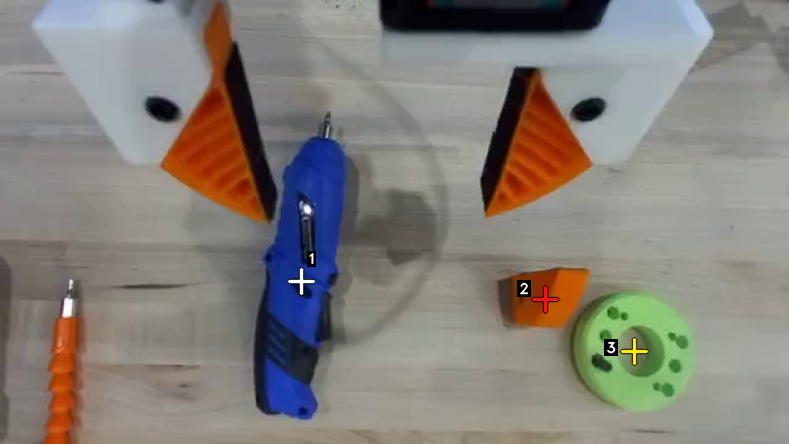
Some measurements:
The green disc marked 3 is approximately 9.3 centimetres in width.
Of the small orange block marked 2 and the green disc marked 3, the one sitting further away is the green disc.
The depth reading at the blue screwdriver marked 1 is 31.9 centimetres.
